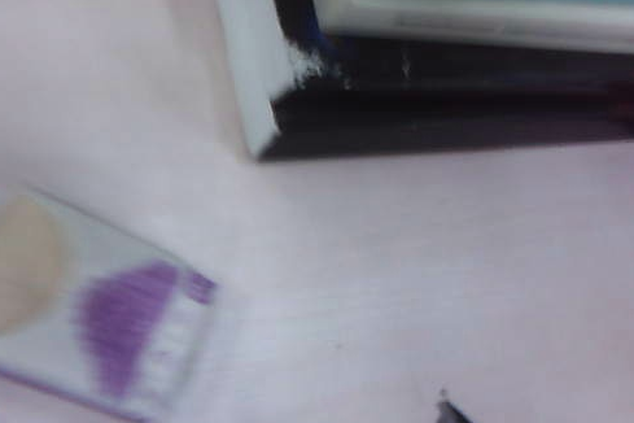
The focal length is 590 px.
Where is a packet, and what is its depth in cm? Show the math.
Location: (49, 308)
Edges: (2, 373), (71, 207)
Apparent size = sqrt((71 - 2)**2 + (373 - 207)**2) = 180 px
True size ~ 5.5 cm
Depth = focal length * true size / apparent size = 590 * 5.5 / 180 = 18.0 cm
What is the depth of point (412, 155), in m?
0.30
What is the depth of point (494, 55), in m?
0.28
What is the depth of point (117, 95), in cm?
24.2
